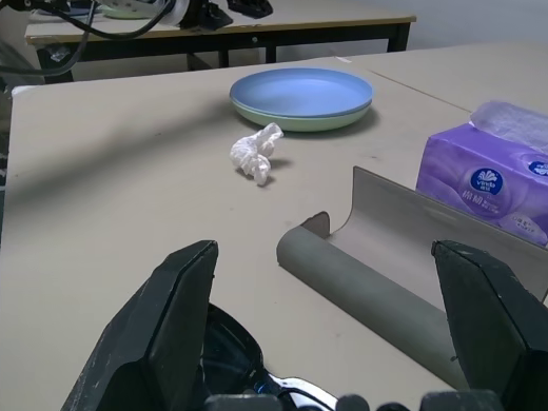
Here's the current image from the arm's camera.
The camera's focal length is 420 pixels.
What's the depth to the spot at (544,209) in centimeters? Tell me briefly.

29.1 centimetres or so.

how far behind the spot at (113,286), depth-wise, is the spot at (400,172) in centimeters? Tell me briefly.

That's about 15.6 centimetres.

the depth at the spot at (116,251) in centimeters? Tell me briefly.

It's roughly 30.6 centimetres from the lens.

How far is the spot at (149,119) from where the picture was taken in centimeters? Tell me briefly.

Roughly 53.3 centimetres from the viewpoint.

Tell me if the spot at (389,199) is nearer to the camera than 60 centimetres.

Yes.

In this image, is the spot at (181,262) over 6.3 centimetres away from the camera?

Yes.

